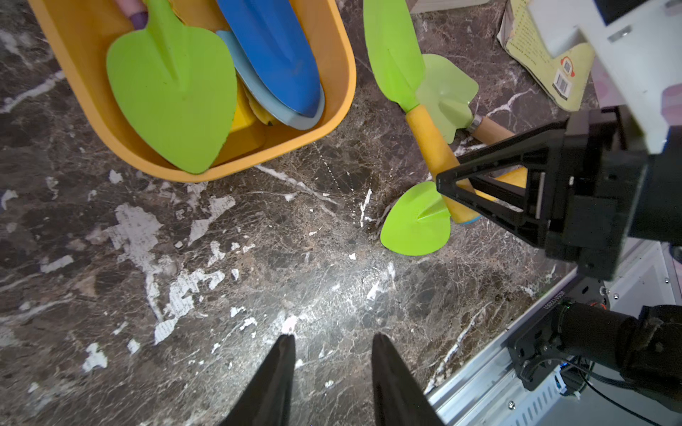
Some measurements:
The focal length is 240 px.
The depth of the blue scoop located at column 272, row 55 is 18.0 centimeters.
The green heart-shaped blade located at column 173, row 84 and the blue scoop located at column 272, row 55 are 7.2 centimeters apart.
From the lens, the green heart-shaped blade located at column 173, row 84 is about 15.0 centimeters away.
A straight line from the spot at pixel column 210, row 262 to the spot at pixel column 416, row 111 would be 20.6 centimeters long.
